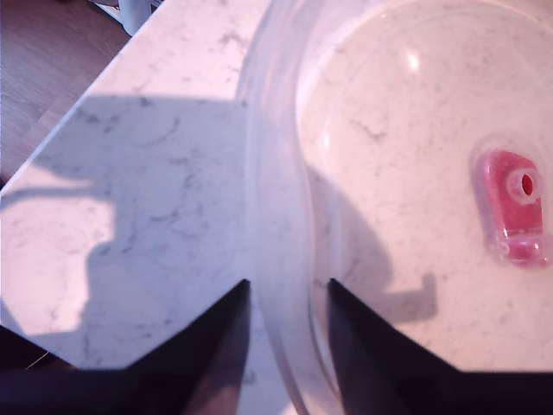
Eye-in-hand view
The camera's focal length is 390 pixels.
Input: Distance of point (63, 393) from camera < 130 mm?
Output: Yes.
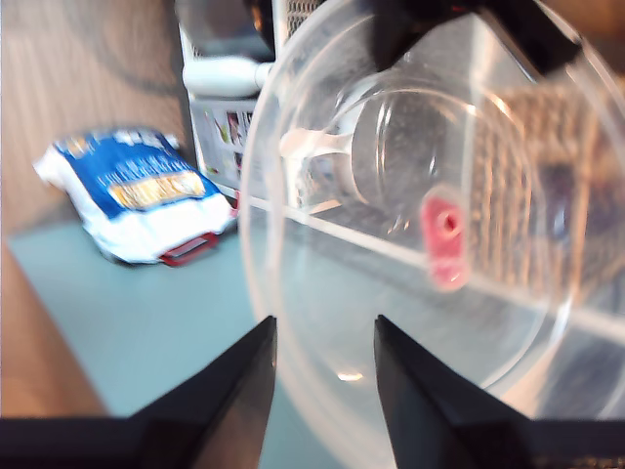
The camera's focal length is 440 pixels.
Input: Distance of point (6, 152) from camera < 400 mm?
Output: No.
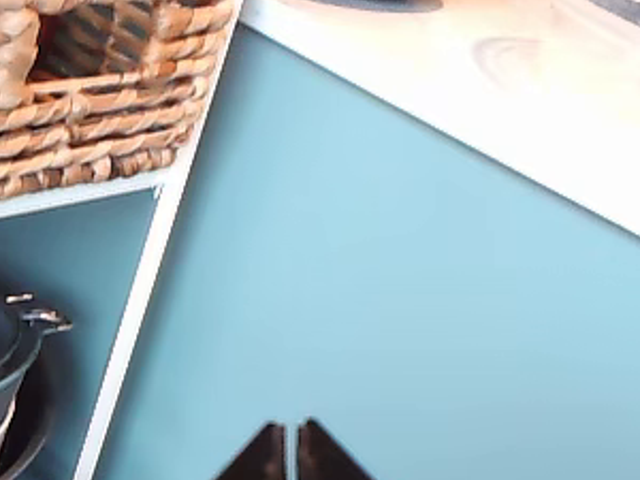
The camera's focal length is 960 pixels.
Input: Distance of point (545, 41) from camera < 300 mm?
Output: No.
